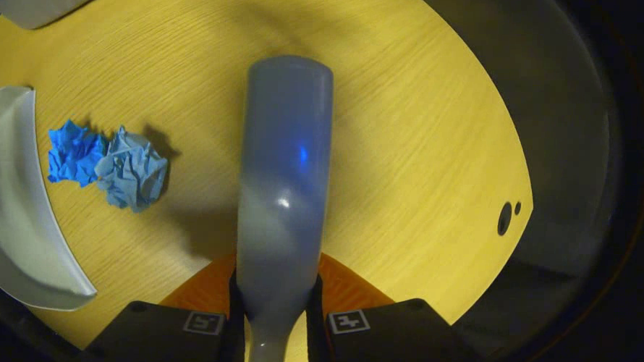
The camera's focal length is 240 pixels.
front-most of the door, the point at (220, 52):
Not found.
camera depth of the point at (273, 111):
7.8 centimeters.
broom handle in view:
Yes.
the point at (176, 14) depth from viewpoint:
9.3 centimeters.
